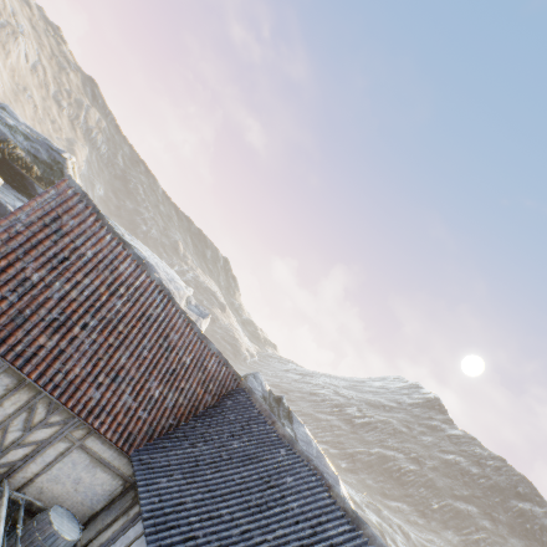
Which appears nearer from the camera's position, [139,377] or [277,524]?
[277,524]

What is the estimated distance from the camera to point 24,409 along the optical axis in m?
8.20

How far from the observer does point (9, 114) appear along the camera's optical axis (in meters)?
28.9

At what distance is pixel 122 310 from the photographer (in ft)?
33.9

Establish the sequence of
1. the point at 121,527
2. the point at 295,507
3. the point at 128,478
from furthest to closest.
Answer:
the point at 128,478 → the point at 121,527 → the point at 295,507

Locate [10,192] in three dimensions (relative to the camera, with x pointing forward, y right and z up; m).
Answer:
(24.85, -14.98, 4.38)

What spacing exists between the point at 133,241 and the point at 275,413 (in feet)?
55.7

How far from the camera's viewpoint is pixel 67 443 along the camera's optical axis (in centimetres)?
869

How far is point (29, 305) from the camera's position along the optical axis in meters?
8.51

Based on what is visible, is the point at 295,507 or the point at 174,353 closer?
the point at 295,507

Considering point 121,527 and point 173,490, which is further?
point 121,527

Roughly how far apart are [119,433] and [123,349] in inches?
78.9

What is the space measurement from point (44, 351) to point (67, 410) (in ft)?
4.49

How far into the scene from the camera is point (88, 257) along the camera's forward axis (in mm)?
10144

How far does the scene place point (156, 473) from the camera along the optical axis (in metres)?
8.60

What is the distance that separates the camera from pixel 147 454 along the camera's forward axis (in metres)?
9.21

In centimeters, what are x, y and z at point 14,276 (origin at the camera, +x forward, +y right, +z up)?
(849, -518, -16)

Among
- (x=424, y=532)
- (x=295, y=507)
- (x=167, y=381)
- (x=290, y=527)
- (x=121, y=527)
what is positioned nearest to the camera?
(x=290, y=527)

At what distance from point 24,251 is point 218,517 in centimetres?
680

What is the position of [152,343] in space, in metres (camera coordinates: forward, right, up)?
(10.84, -3.23, -1.99)

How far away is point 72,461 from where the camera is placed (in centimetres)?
880

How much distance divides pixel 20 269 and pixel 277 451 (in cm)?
706

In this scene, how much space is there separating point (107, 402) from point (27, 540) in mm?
3013
